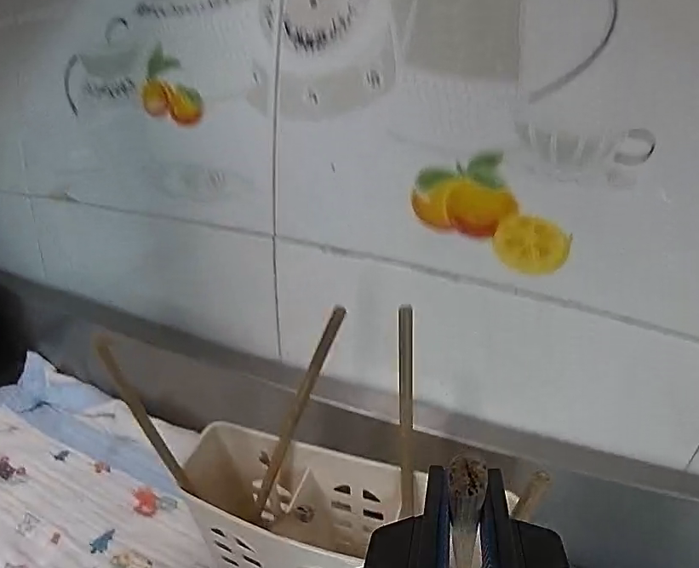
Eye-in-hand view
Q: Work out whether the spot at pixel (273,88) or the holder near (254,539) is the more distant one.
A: the spot at pixel (273,88)
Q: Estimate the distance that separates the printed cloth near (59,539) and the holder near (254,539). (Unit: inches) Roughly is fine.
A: 10 inches
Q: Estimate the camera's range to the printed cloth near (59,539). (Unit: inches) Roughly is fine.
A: 15 inches
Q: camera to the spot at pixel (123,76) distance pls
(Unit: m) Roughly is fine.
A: 0.37 meters
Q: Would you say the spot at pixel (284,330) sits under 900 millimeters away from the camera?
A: yes
